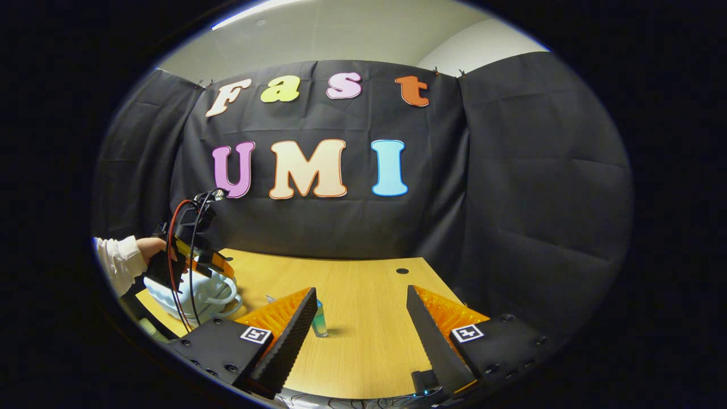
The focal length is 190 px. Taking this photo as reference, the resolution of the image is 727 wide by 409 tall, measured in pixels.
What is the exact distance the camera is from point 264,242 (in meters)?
0.862

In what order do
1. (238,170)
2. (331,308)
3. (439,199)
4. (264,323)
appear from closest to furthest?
1. (264,323)
2. (331,308)
3. (238,170)
4. (439,199)

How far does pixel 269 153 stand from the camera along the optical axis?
0.777m

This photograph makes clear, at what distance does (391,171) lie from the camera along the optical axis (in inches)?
34.24

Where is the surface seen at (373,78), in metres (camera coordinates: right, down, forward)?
(0.055, -0.876, 0.800)

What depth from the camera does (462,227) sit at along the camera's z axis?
3.244 ft

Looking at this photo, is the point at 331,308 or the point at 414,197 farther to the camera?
the point at 414,197

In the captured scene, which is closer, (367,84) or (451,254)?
(367,84)

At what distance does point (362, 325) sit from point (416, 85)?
1331mm

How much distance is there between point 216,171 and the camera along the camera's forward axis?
2.473ft

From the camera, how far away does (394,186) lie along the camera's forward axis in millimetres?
877

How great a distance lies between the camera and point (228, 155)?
73.6 cm

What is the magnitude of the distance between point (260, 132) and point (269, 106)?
0.607ft

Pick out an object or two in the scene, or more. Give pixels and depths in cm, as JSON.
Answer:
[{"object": "black cloth", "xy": [511, 187], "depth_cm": 63.8}, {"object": "bare wooden table", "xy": [363, 336], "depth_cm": 38.6}]

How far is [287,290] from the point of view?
57.9 cm

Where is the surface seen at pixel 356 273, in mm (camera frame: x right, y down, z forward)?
(-30, 307, 755)

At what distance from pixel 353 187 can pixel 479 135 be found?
78.2 centimetres

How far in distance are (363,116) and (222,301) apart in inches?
41.72
